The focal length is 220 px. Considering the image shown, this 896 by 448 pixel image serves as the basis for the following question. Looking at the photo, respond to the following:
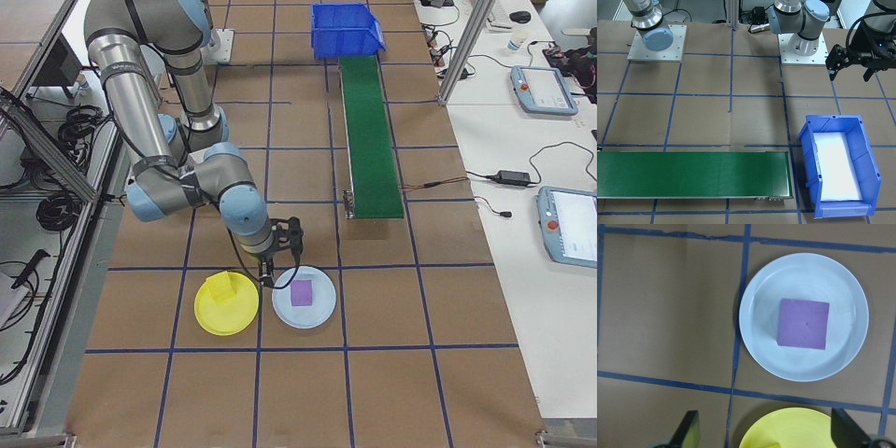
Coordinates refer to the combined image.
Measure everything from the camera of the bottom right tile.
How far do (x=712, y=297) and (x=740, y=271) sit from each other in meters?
0.060

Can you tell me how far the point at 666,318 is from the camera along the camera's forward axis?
13.97 inches

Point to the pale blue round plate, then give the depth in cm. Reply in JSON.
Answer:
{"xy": [844, 350], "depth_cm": 33.1}

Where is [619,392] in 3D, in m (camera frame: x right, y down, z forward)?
(-0.222, 0.099, 0.371)

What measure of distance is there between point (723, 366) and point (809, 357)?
138mm

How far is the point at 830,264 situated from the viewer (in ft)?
1.049

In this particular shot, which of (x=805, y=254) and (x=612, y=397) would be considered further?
(x=612, y=397)

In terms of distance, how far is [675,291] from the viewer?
0.350 meters

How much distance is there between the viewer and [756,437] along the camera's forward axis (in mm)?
349

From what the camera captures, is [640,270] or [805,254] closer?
[805,254]

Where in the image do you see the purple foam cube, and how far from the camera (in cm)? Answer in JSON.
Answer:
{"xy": [803, 323], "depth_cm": 27.2}

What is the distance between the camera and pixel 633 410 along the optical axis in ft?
1.215

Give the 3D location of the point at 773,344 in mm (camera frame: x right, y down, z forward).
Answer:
(39, 15, 340)

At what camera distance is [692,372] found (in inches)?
14.07

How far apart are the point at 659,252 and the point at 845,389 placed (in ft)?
1.207

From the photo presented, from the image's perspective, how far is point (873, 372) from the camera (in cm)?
33.4

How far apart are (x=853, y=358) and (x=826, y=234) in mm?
196

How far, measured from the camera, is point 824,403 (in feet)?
1.127

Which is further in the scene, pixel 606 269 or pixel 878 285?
pixel 606 269
